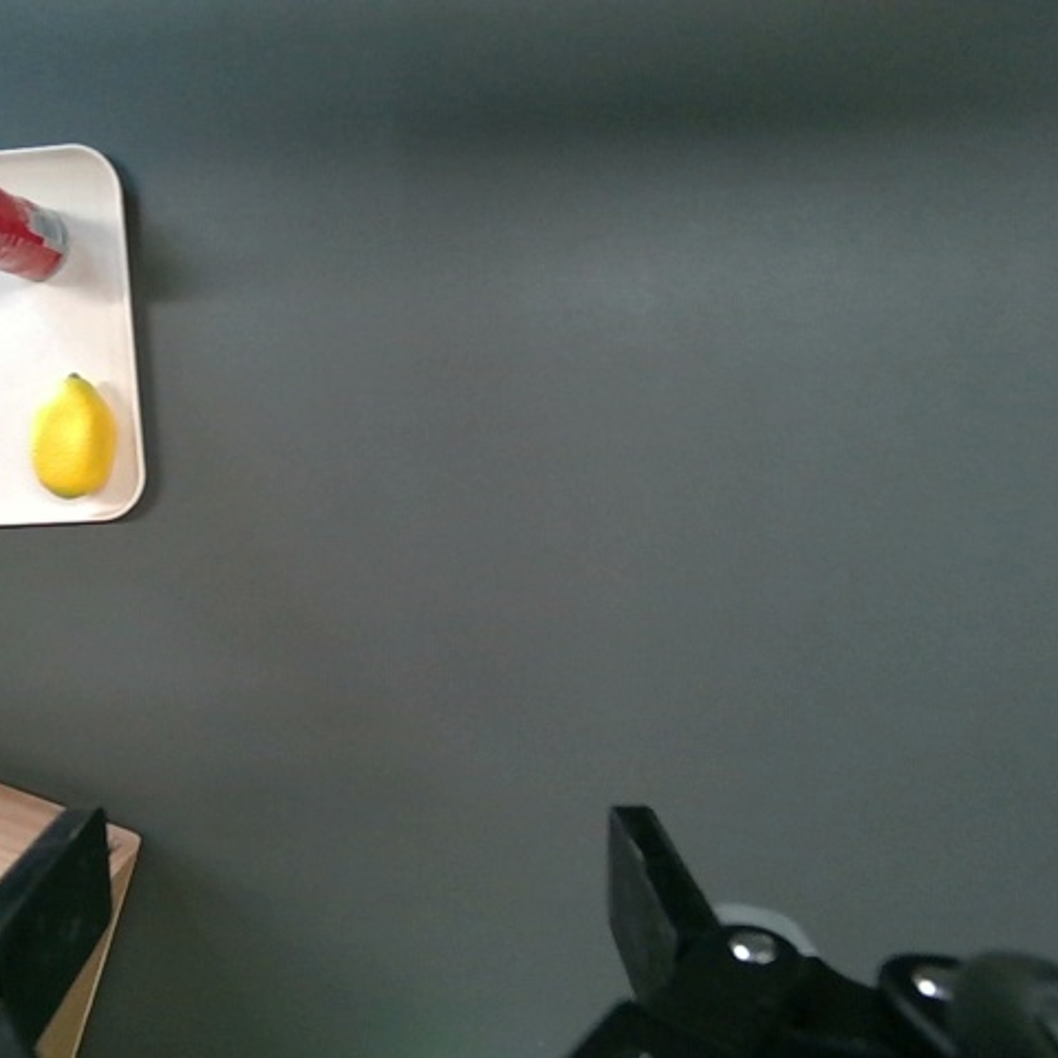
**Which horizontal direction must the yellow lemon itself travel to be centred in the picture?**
Right

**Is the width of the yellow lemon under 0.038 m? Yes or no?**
No

